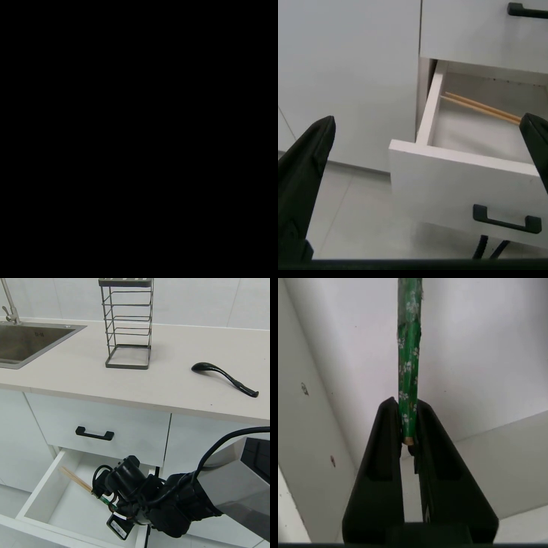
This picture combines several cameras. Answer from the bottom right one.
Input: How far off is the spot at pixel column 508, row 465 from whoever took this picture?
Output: 184 mm
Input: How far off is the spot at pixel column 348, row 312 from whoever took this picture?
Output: 239 mm
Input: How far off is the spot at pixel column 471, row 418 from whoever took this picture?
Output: 261 mm
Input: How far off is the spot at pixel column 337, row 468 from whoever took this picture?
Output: 205 mm
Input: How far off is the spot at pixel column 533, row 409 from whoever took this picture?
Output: 264 mm
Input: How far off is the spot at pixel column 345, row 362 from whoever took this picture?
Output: 248 mm
